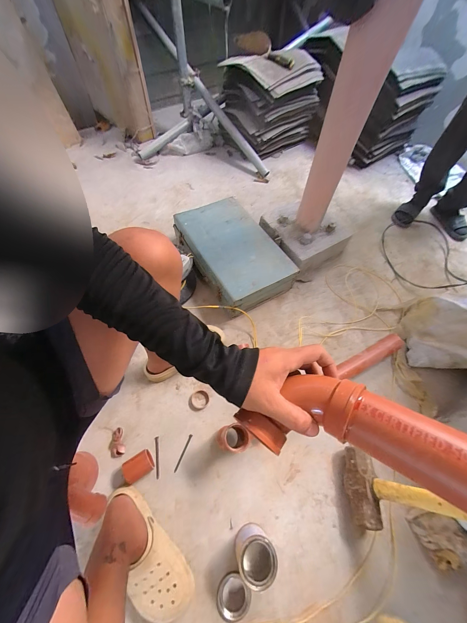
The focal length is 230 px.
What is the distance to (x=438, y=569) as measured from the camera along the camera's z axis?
0.57m

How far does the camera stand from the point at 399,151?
1.48 metres

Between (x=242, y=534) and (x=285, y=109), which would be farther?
(x=285, y=109)

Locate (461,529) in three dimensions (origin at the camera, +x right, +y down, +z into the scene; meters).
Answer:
(0.583, 0.558, 0.588)

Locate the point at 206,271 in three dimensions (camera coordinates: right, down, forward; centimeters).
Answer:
(-10.2, -15.3, 87.6)

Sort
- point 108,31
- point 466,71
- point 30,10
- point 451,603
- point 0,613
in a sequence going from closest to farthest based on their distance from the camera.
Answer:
point 0,613, point 451,603, point 108,31, point 466,71, point 30,10

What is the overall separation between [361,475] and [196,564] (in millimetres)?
465

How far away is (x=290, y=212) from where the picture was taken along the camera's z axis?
3.449ft

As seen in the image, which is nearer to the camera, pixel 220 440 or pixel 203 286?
pixel 220 440

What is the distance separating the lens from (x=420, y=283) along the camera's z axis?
3.325 feet

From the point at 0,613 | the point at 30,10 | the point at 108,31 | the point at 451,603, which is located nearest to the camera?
the point at 0,613

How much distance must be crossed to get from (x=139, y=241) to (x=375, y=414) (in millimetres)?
368

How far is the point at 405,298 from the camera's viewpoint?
978 millimetres

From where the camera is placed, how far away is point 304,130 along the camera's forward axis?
1391 millimetres

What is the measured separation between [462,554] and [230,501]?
578 mm

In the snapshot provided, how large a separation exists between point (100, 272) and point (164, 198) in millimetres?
1076

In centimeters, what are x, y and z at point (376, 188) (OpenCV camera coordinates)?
(82.3, -70.8, 131.8)

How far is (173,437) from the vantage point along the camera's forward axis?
2.244 ft

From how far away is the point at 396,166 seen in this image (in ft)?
4.53

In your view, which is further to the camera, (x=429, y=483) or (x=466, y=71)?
(x=466, y=71)

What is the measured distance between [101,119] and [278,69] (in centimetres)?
123.6

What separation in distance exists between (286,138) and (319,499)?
169.7 cm

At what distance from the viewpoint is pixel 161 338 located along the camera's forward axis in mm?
273
